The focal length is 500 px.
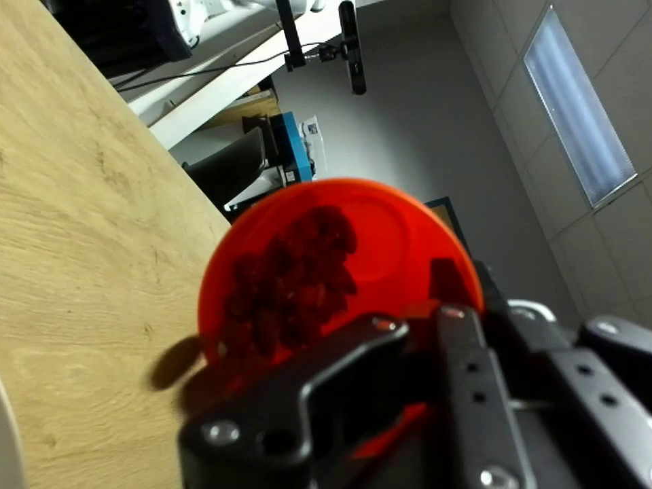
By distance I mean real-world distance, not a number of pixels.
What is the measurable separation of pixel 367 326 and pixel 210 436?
45mm

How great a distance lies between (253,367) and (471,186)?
14.994ft

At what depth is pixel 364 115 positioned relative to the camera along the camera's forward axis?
4.632 m

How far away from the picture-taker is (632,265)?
3.299 metres

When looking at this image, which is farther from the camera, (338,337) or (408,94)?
(408,94)

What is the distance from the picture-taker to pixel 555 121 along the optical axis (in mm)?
3695

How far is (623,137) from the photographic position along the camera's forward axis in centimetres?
305.2

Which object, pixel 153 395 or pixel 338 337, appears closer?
pixel 338 337

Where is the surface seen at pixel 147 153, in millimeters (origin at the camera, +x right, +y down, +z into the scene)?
(-210, -108, 605)

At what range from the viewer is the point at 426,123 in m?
4.618

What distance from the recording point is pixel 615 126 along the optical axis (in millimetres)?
3092

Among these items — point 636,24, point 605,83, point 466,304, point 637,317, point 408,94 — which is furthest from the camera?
point 408,94

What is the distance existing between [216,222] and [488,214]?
3948 mm

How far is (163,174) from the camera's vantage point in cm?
64.3

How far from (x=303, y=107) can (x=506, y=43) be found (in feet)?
6.096

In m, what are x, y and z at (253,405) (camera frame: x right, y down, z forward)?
(-0.013, 0.030, 0.094)

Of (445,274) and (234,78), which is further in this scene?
(234,78)

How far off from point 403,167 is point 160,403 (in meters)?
4.281

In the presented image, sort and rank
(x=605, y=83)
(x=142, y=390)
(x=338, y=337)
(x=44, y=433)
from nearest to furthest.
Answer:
(x=338, y=337) → (x=44, y=433) → (x=142, y=390) → (x=605, y=83)

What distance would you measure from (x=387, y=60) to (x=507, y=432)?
5035mm

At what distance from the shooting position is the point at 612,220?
337.7 centimetres

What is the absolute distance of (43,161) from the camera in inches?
14.50

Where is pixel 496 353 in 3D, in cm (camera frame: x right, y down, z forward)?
(4.5, 2.9, 12.9)
